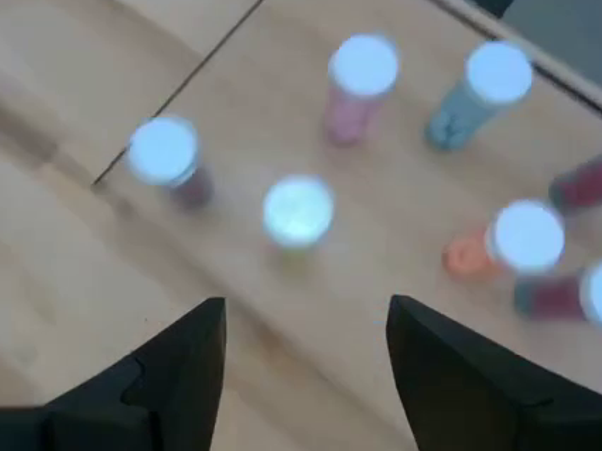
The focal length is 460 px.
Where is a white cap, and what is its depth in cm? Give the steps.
Position in the image: (365, 65)
Endpoints: (329, 65), (399, 65)
Span in pixels = 399 − 329 = 70 px
Actual span ≈ 2.8 cm
Depth = focal length × actual span / span in pixels = 460 × 2.8 / 70 = 18.4 cm
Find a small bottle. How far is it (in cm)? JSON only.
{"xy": [493, 86], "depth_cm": 18.1}
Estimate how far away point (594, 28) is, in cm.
119.3
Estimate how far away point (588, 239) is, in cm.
23.1
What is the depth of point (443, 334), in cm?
8.3
